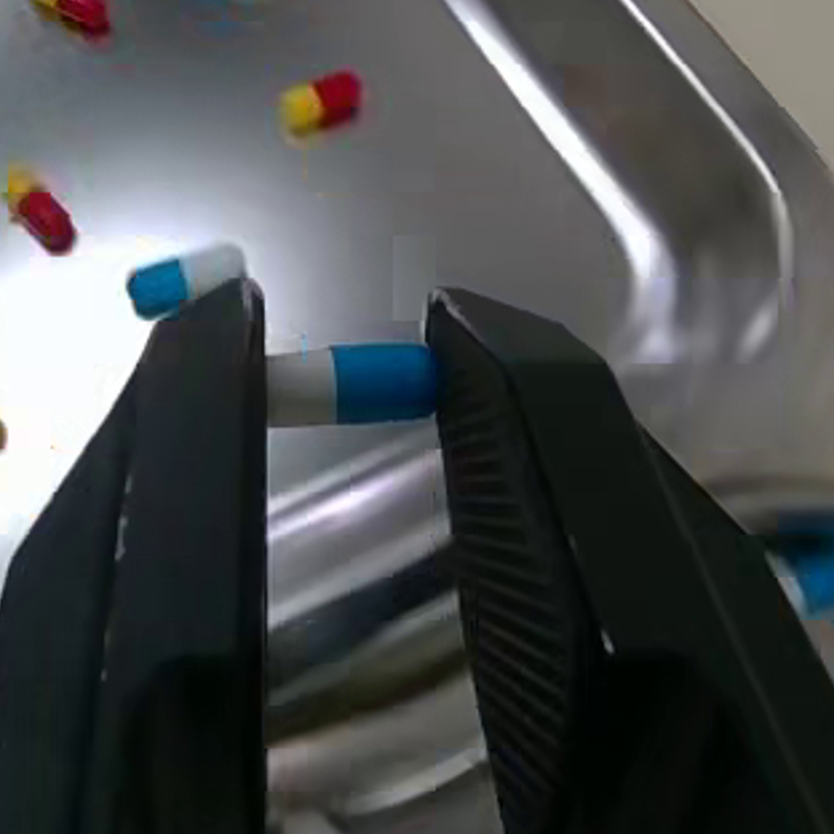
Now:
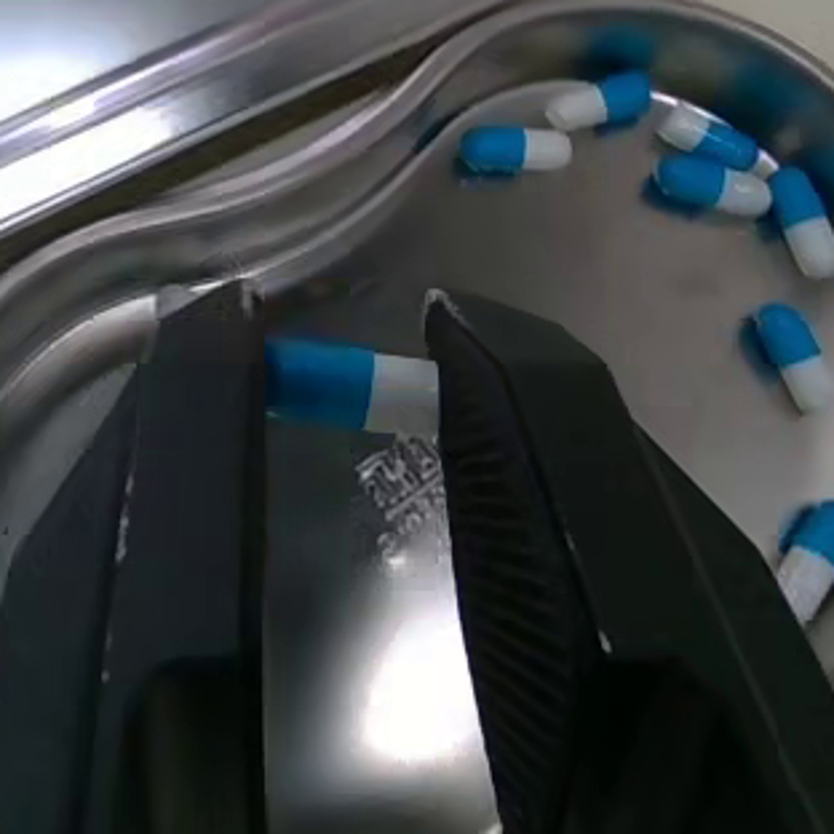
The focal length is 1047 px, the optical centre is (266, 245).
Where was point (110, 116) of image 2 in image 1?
hidden
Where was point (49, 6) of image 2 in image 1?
hidden
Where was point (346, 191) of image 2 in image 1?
hidden
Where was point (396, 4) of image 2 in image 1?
hidden
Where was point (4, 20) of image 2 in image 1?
hidden
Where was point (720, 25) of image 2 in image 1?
out of view
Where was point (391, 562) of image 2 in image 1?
out of view
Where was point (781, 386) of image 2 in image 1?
out of view
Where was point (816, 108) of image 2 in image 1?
out of view
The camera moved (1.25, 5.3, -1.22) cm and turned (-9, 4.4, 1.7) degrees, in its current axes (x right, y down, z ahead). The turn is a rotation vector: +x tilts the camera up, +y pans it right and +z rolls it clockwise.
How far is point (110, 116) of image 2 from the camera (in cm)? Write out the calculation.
Match in image 1: hidden, so can't triangulate
Estimated depth ≈ 17.2 cm
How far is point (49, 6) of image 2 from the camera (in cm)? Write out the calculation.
Match in image 1: hidden, so can't triangulate
Estimated depth ≈ 20.8 cm
